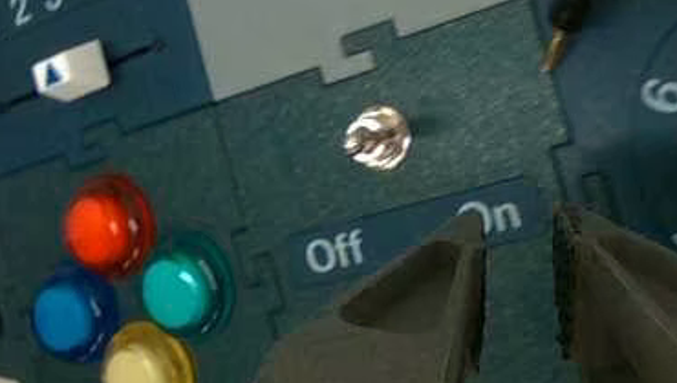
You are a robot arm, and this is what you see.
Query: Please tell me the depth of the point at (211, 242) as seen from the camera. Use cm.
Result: 24.7 centimeters from the camera.
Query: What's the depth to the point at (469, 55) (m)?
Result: The depth is 0.194 meters.
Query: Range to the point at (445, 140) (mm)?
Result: Roughly 202 millimeters from the viewpoint.
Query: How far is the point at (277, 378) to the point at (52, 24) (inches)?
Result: Straight line: 8.6 inches.
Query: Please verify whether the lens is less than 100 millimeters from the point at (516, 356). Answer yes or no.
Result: no
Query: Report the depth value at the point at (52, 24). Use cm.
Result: I'd say 26.7 centimeters.
